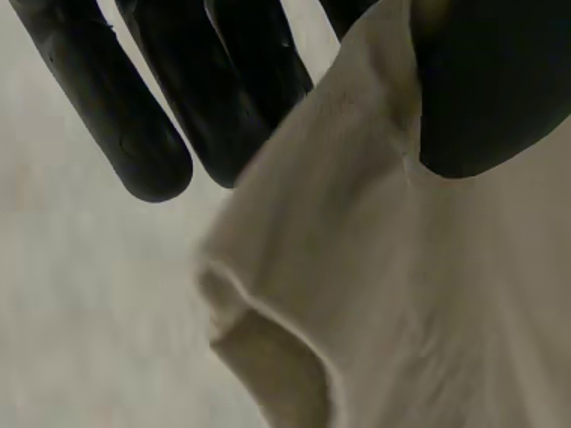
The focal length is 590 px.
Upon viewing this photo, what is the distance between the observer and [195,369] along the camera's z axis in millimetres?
640

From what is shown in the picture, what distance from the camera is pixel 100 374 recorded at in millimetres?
617

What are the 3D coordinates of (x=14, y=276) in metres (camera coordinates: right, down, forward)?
(-0.265, 0.061, 0.589)

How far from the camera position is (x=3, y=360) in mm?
594

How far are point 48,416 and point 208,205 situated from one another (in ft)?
0.870

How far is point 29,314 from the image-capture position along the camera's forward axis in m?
0.596

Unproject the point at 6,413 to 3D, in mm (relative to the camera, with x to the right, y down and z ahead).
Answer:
(-275, 197, 598)

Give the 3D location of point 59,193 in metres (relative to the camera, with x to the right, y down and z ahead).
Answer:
(-0.225, -0.021, 0.597)

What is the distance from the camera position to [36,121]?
1.906ft

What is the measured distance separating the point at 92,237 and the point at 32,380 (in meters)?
0.153

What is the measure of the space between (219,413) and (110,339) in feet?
0.465

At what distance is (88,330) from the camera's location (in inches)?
24.11

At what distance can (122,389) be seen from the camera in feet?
2.042

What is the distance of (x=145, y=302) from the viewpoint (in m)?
0.624

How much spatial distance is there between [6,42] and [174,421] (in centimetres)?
41.6

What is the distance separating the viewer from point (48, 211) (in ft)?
1.950

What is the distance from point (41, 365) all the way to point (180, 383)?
13.9cm
